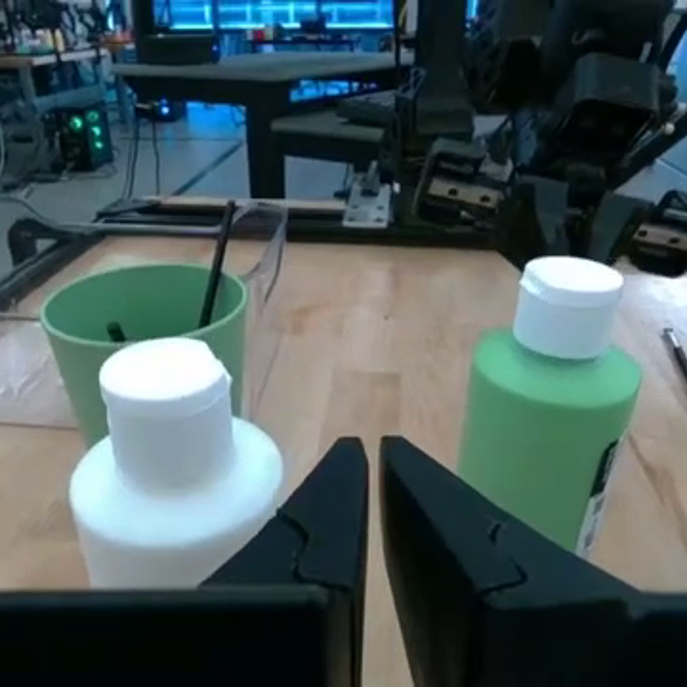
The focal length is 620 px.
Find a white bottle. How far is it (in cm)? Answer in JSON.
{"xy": [170, 458], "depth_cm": 13.0}
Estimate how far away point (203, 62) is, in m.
1.208
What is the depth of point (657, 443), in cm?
37.1
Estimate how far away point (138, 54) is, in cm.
122.2
